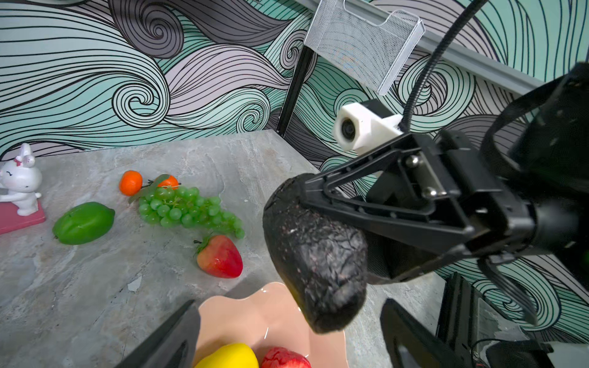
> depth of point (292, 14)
About 59.5 centimeters.
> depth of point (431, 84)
About 52.2 centimeters.
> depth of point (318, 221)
About 10.6 centimeters.
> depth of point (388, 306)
About 8.8 centimeters.
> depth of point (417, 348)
About 6.8 centimeters.
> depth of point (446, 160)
About 12.1 centimeters.
